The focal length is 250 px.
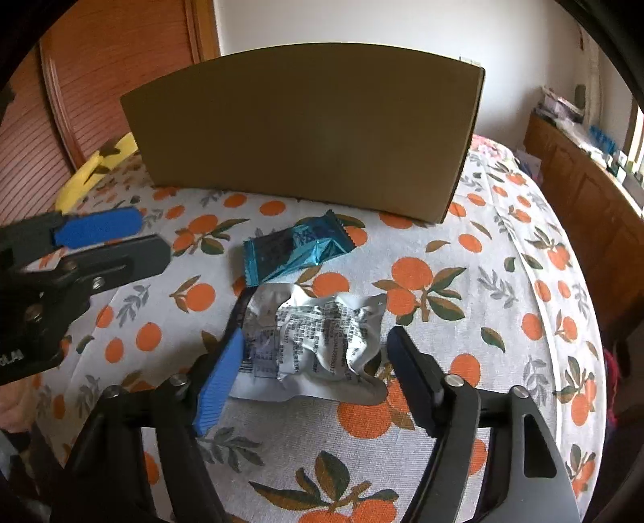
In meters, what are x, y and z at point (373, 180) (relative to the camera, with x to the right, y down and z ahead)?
(0.040, -0.059, 0.162)

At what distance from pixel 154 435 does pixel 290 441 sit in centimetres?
7.4

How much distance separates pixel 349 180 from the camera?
0.551 ft

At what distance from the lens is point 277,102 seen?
132 millimetres

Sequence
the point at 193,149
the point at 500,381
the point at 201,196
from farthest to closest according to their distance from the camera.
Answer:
the point at 201,196 → the point at 193,149 → the point at 500,381

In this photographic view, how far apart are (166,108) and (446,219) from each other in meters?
0.251

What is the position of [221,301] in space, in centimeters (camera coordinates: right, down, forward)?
(-5.6, 2.1, 14.0)

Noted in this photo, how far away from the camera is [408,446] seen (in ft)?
0.280

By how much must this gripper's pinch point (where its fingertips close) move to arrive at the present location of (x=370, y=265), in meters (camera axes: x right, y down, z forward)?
(0.033, -0.037, 0.023)

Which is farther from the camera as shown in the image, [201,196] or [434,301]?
[201,196]

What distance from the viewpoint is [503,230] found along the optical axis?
16.9 centimetres

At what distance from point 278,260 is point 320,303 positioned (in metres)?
0.042

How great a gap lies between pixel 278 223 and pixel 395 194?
88 millimetres

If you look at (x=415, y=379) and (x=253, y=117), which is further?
(x=253, y=117)

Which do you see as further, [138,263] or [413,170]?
[413,170]

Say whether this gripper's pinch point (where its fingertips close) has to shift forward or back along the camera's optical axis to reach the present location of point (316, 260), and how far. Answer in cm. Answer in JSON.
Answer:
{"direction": "forward", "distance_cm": 2.1}

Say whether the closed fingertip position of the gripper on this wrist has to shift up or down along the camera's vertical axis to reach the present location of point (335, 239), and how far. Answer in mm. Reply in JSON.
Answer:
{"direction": "up", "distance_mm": 52}

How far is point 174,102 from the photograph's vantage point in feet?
0.466

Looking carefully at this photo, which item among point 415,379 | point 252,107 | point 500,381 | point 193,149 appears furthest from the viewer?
point 193,149

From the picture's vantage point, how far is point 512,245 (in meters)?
0.158

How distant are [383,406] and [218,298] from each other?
10.9 cm

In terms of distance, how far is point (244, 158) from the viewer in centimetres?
17.7

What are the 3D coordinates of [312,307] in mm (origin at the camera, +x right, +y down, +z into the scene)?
(-2, 20, 118)

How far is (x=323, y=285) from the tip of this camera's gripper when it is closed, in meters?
0.030

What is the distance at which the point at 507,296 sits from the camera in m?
0.130

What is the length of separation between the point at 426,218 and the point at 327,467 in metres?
0.172

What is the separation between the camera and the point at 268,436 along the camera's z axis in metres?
0.092
